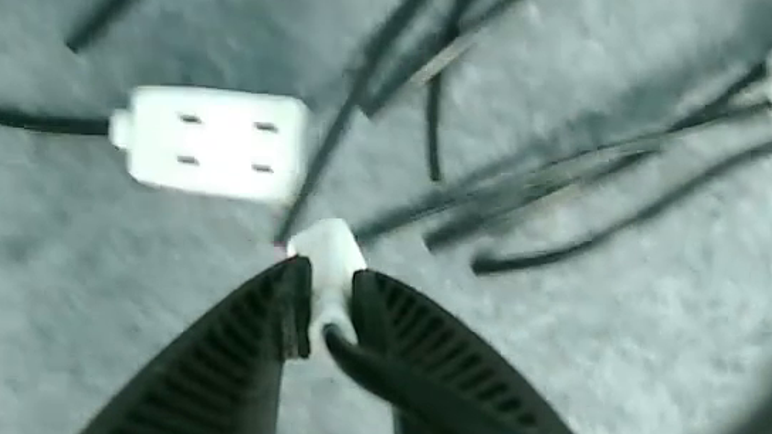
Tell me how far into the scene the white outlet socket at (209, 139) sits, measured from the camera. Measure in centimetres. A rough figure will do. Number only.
19
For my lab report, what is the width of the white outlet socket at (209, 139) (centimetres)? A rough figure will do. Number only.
3
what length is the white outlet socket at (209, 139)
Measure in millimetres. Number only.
62
